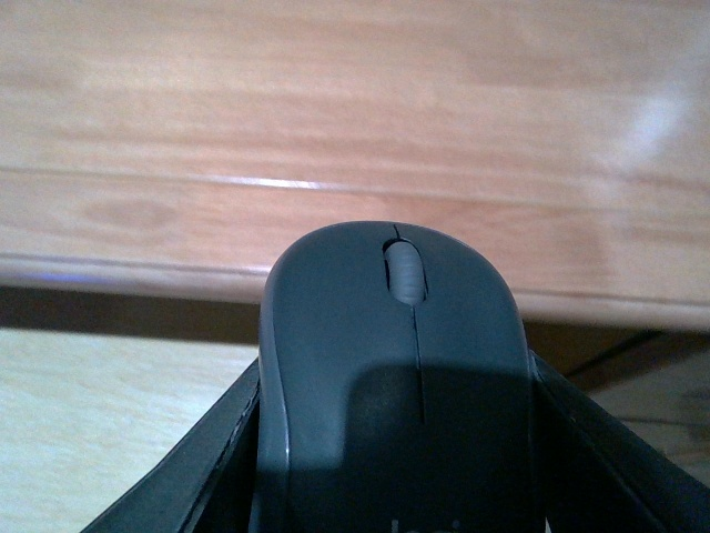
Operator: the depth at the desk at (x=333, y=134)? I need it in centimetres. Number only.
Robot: 20.2
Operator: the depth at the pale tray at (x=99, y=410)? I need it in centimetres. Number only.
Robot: 21.7
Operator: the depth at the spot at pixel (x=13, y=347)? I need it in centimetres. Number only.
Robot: 23.1
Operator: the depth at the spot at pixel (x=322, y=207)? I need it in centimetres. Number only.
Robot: 18.2
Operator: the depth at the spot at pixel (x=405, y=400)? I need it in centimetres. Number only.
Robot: 7.5
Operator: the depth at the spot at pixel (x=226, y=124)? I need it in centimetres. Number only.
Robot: 20.3
